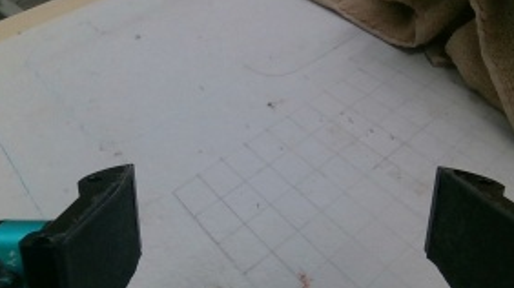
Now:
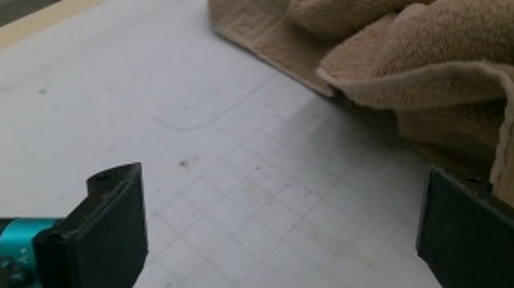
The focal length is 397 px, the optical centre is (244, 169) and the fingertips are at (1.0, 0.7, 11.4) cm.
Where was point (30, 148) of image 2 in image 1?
[128, 83]
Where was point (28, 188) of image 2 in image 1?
[128, 116]
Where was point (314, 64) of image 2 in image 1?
[400, 25]
